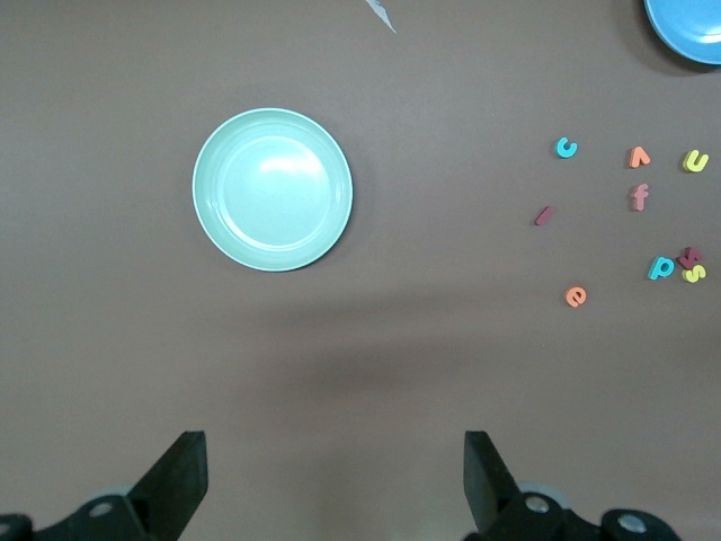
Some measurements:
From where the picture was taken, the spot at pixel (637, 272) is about 0.57 metres away.
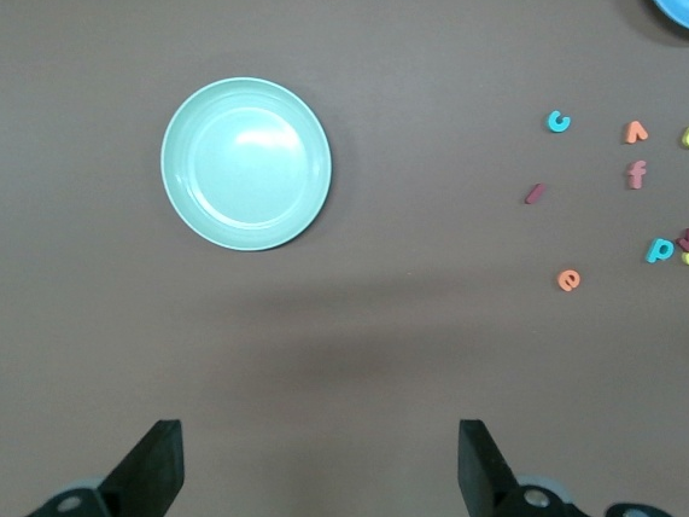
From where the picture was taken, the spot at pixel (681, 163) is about 0.55 metres away.
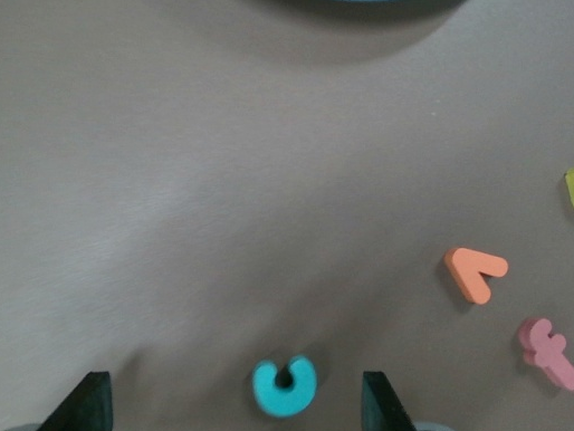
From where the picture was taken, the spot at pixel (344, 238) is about 0.19 metres away.
